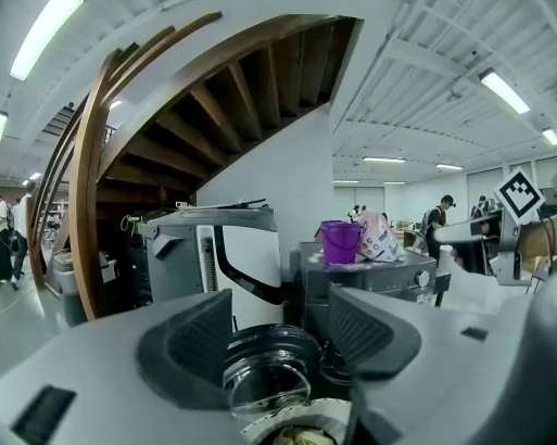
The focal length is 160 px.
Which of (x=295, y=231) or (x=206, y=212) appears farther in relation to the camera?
(x=295, y=231)

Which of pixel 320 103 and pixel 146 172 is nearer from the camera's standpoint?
pixel 146 172

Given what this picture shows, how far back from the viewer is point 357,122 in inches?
91.19

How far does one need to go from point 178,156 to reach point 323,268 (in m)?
1.49

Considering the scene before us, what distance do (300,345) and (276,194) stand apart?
165.7cm

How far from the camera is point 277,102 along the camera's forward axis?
4.320 ft

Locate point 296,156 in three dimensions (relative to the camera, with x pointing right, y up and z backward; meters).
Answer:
(0.229, 0.810, -1.906)

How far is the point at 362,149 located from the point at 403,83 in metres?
2.30

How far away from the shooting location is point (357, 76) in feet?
3.70

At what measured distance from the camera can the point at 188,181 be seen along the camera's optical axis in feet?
6.01

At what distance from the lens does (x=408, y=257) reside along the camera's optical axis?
62.1 cm

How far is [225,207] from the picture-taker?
0.80 meters

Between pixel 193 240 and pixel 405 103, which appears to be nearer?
pixel 193 240

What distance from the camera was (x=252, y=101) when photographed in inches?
48.25

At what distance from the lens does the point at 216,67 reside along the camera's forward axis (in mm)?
641

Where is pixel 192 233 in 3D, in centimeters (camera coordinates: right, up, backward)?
(-36.1, -5.2, -64.5)

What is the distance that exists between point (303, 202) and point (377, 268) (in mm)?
1503
